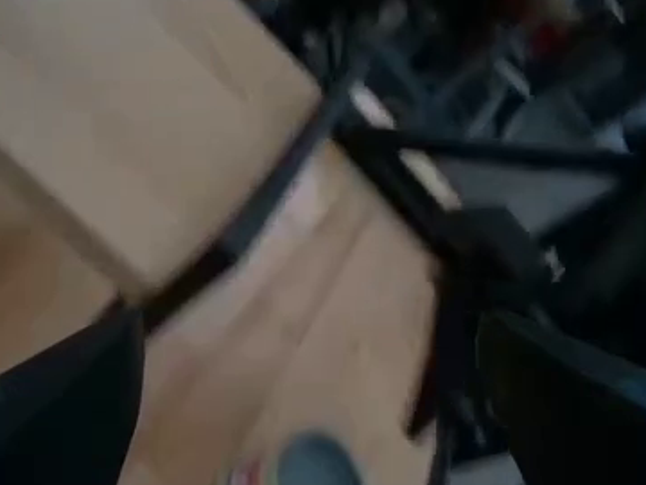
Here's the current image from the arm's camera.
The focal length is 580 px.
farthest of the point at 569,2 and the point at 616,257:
The point at 569,2
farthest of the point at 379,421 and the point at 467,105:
The point at 467,105
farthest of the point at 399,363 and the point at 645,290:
The point at 399,363
